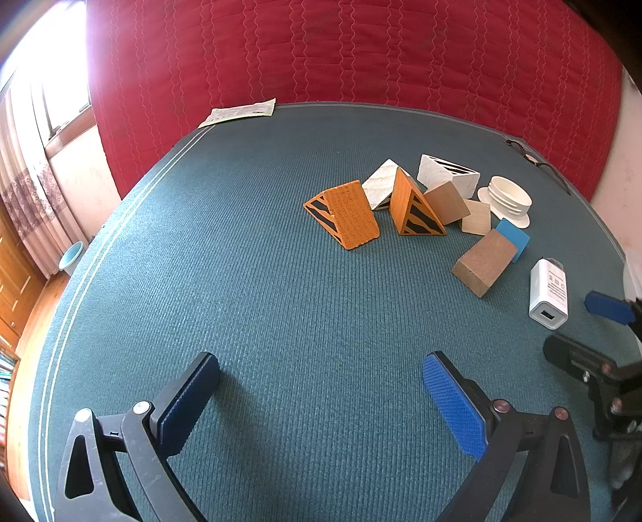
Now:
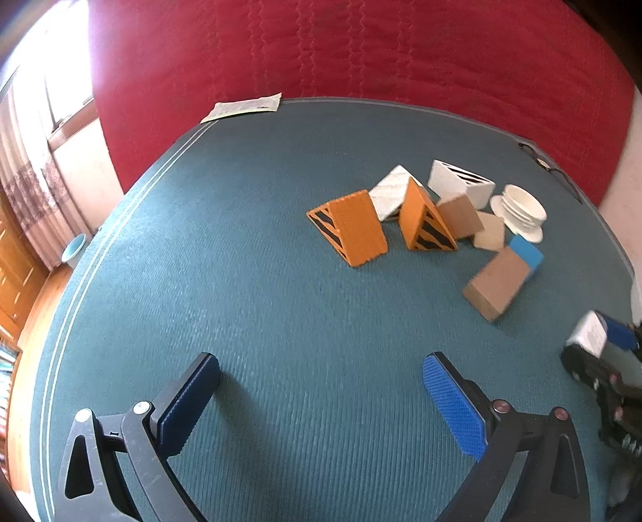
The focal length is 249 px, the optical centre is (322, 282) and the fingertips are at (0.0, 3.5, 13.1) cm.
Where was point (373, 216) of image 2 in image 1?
[366, 204]
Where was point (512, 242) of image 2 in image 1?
[498, 226]
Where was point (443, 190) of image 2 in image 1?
[431, 181]
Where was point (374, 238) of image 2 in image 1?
[367, 224]
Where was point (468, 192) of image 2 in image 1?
[455, 181]
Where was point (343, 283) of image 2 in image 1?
[339, 264]
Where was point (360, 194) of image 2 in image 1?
[353, 184]
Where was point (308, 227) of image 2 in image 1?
[305, 216]
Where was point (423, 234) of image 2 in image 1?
[412, 218]
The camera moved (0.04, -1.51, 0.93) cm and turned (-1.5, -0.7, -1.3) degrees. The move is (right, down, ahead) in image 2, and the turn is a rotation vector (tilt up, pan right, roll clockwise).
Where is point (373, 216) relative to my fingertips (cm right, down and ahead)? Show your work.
Match in image 1: (366, 204)
Lens distortion: too large to triangulate
Depth by eye ≈ 14.7 cm
Right of the camera = (x - centre x) × depth / focal length = (373 - 322) × 14.7 / 249 = 3.0 cm
Down from the camera = (y - centre y) × depth / focal length = (216 - 282) × 14.7 / 249 = -3.9 cm
Offset = (right, down, depth) - fingertips = (3.0, -3.9, 14.7) - (0.0, 3.5, 13.1) = (3.0, -7.4, 1.6) cm
Between the fingers? no
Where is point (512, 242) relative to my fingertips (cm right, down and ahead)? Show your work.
Match in image 1: (498, 226)
Lens distortion: too large to triangulate
Depth by eye ≈ 14.7 cm
Right of the camera ≈ 14.4 cm
Down from the camera ≈ -3.1 cm
Offset = (right, down, depth) - fingertips = (14.4, -3.1, 14.7) - (0.0, 3.5, 13.1) = (14.4, -6.6, 1.6) cm
Between the fingers? no
